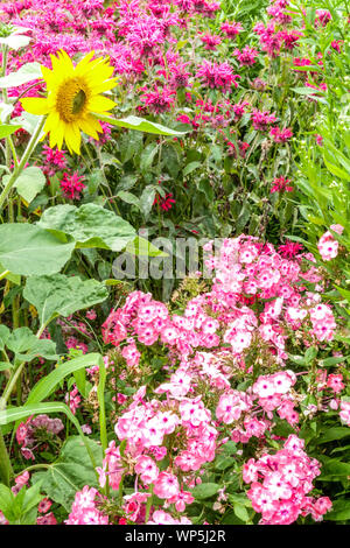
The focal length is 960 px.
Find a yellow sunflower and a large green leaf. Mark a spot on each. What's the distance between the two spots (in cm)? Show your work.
Yellow sunflower: pixel (74, 99), depth: about 116.0 cm
Large green leaf: pixel (89, 226), depth: about 127.2 cm
Offset in the image plane: about 14.8 cm
Depth offset = 127.2 - 116.0 = 11.2 cm
Straight-line distance = sqrt(offset in the image plane^2 + depth offset^2) = sqrt(14.8^2 + 11.2^2) = 18.6 cm
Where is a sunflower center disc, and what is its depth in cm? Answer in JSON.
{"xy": [70, 100], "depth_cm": 115.6}
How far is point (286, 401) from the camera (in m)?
1.326
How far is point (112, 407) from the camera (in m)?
1.446
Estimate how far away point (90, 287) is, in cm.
137.3
